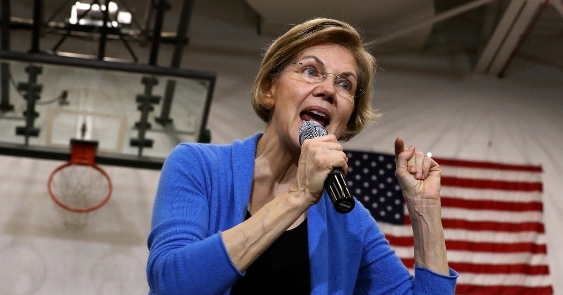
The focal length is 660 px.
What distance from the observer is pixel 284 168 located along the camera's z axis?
5.72 feet

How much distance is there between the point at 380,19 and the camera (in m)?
7.27

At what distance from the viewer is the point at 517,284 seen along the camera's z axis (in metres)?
7.12

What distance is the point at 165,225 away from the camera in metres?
1.41

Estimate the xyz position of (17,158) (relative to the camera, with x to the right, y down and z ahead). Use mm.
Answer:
(-2696, 117, 6758)

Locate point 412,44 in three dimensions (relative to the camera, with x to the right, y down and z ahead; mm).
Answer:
(1573, -1240, 7977)

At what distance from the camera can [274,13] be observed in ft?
23.7

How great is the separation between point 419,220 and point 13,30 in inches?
258

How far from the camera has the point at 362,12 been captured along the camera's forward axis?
23.0ft

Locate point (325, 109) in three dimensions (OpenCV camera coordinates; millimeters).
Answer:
(112, -96, 1689)

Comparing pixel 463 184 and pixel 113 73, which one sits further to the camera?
pixel 463 184

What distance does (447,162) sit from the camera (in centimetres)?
739

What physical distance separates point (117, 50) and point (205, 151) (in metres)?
6.00

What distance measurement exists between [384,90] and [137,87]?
124 inches

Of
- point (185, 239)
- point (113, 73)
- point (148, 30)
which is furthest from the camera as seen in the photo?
point (148, 30)

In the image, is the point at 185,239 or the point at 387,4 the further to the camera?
the point at 387,4

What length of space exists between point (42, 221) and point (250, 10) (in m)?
3.44

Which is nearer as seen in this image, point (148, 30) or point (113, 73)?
point (113, 73)

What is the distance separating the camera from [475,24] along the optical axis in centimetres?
837

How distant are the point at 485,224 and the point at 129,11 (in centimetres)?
441

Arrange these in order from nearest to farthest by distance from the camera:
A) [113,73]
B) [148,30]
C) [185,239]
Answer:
[185,239] < [113,73] < [148,30]

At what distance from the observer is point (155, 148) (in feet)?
19.8

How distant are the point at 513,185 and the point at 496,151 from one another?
1.45 feet
